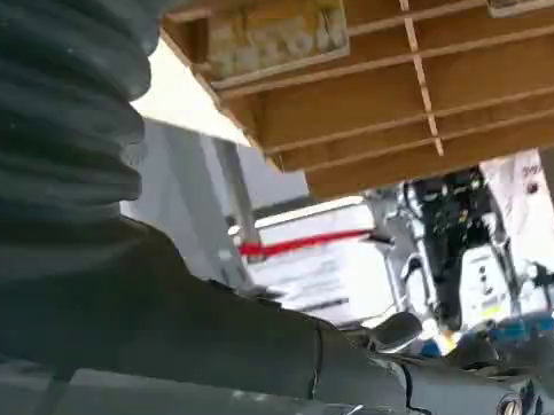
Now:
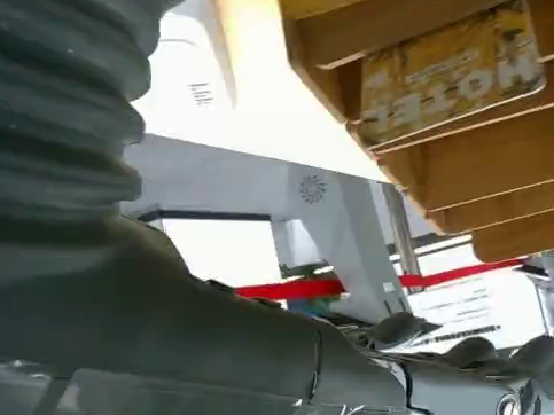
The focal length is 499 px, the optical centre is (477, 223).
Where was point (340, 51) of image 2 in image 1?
[188, 6]
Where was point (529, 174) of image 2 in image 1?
[352, 122]
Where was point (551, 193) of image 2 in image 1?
[372, 140]
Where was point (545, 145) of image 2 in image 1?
[366, 99]
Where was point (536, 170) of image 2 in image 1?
[358, 119]
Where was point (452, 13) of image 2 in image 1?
out of view
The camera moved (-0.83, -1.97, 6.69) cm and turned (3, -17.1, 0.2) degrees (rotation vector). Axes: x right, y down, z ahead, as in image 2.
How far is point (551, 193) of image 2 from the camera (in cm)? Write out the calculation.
Same point in image 1: (372, 140)
Lens distortion: small
Corrected for the turn = (372, 140) rotated by (-3, 17.1, -0.2) degrees = (523, 168)
Shift in x = 523 - 551 = -28 px
Pixels from centre = 523 - 477 = 46 px
Depth = (focal length * move right - pixels from centre * move ahead) / shift = (499 * (-0.83) - 46 * 6.69) / (-28) = (-414.17 - 307.74) / (-28) = -721.91 / (-28) = 25.8 cm
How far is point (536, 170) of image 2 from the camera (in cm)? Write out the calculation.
Same point in image 1: (358, 119)
Lens distortion: small
Corrected for the turn = (358, 119) rotated by (-3, 17.1, -0.2) degrees = (509, 149)
Shift in x = 509 - 536 = -27 px
Pixels from centre = 509 - 477 = 32 px
Depth = (focal length * move right - pixels from centre * move ahead) / shift = (499 * (-0.83) - 32 * 6.69) / (-27) = (-414.17 - 214.08) / (-27) = -628.25 / (-27) = 23.3 cm
